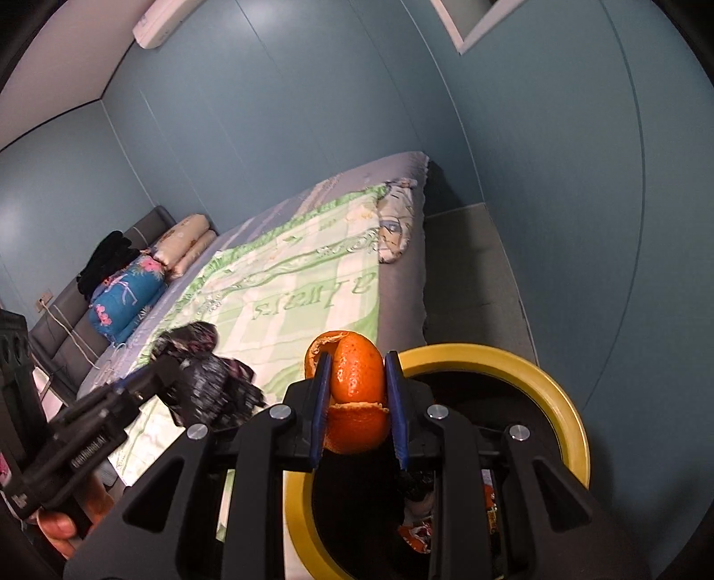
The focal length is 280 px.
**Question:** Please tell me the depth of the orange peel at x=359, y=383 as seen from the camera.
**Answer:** Roughly 0.107 m.

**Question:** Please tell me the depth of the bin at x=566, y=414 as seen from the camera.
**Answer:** Roughly 0.159 m.

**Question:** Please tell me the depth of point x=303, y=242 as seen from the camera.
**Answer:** Roughly 0.888 m.

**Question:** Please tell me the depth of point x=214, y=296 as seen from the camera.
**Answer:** Roughly 0.939 m.

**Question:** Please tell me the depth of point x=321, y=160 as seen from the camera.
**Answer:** Roughly 1.640 m.

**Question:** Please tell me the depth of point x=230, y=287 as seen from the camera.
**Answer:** Roughly 0.929 m.

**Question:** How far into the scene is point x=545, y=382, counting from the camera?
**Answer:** Roughly 0.191 m.

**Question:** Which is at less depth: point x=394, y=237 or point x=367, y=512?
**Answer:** Point x=367, y=512.

